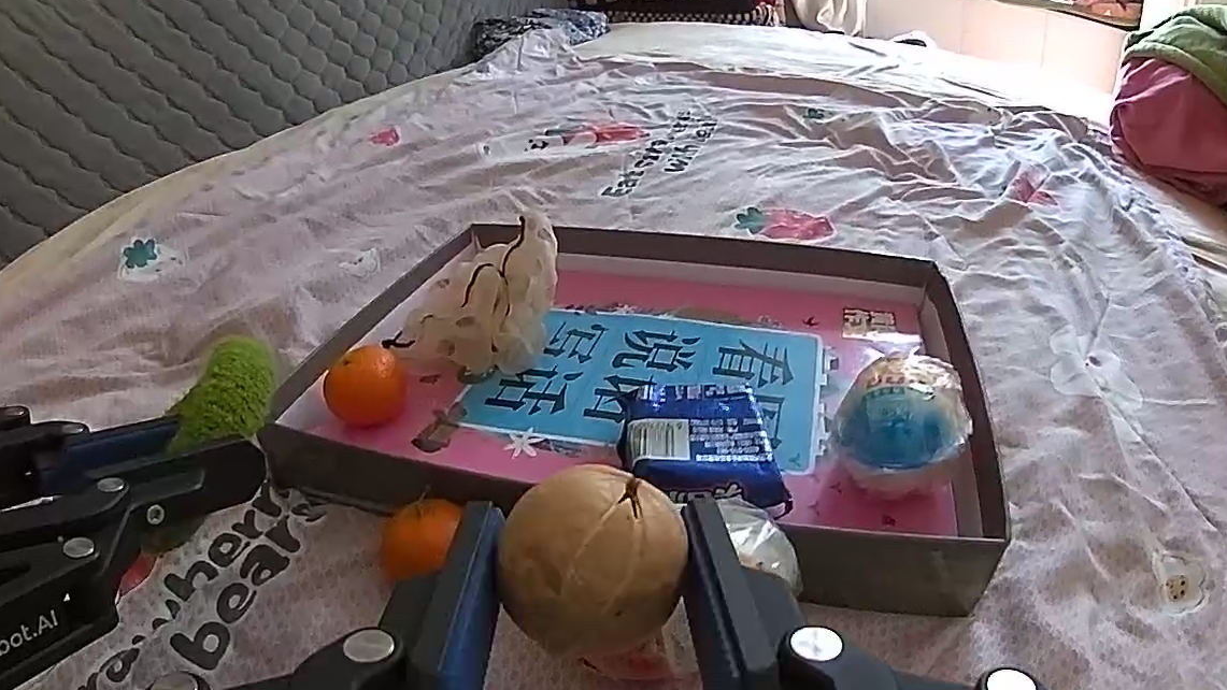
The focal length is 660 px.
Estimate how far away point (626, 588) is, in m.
0.10
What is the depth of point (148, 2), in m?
0.63
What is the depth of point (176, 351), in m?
0.37
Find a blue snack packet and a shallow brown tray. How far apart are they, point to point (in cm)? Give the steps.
Blue snack packet: pixel (704, 448), depth ≈ 23.8 cm
Shallow brown tray: pixel (973, 373), depth ≈ 25.8 cm
Offset across the image ≈ 12.9 cm
Depth offset = 25.8 - 23.8 = 2.0 cm
Straight-line distance = √(offset across the image² + depth offset²) = √(12.9² + 2.0²) = 13.1 cm
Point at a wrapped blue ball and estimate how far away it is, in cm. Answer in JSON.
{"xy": [903, 427], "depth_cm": 21.0}
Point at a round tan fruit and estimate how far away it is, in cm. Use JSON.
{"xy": [591, 561], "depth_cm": 9.8}
